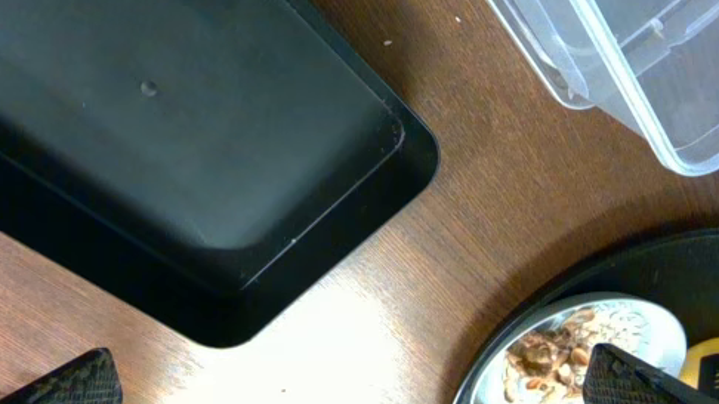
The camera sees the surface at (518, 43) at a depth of 27.4 cm.
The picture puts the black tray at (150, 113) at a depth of 26.5 cm.
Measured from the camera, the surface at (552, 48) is 27.4 cm away.
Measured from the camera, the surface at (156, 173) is 28.2 cm away.
